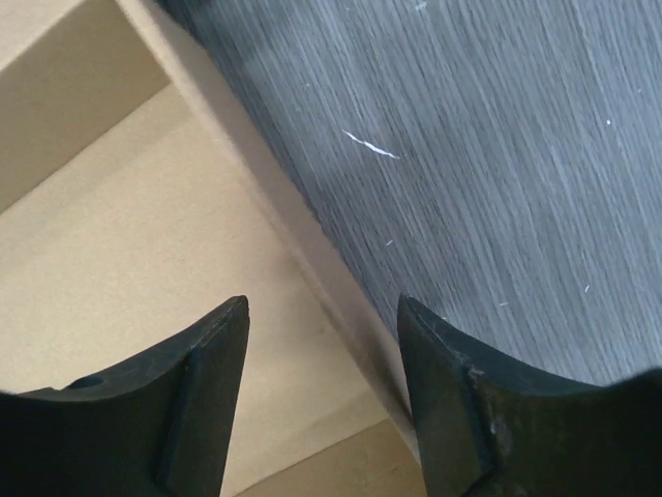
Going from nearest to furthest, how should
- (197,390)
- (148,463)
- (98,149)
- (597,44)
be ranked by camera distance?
1. (148,463)
2. (197,390)
3. (597,44)
4. (98,149)

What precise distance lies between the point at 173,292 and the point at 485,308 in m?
0.14

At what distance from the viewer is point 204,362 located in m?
0.09

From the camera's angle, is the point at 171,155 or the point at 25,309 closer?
the point at 171,155

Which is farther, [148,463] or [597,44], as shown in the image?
[597,44]

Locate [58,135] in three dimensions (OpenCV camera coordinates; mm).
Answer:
(-103, -46, 155)

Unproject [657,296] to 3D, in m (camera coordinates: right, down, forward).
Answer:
(0.144, 0.019, 0.174)

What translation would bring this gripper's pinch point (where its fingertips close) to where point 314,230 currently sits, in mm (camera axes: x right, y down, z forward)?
(-2, -27, 8)

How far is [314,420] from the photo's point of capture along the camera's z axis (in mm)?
198

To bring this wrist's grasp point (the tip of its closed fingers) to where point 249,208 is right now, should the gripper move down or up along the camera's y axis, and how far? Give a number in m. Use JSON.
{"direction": "up", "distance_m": 0.037}

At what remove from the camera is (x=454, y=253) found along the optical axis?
17.6 centimetres

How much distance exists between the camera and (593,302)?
176 millimetres

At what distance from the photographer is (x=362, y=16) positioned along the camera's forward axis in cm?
15.8

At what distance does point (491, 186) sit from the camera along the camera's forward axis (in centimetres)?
16.9

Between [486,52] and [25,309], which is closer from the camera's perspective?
[486,52]

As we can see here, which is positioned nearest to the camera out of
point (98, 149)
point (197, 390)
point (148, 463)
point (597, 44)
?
point (148, 463)

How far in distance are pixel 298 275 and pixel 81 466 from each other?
132 mm

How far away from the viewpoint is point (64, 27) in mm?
111

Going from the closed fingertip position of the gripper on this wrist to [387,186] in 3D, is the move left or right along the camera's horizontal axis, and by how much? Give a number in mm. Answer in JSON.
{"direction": "right", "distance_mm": 28}

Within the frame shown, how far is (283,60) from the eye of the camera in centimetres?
16.4

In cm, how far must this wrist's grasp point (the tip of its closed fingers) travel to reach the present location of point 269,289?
4.3

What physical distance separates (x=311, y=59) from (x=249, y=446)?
18.4cm

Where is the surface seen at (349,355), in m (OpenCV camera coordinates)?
(0.011, 0.048, 0.190)

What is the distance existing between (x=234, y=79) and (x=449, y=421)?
0.15 m

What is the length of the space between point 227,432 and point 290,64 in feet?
0.45

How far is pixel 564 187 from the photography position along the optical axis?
0.547ft

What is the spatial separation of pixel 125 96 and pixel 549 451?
175mm
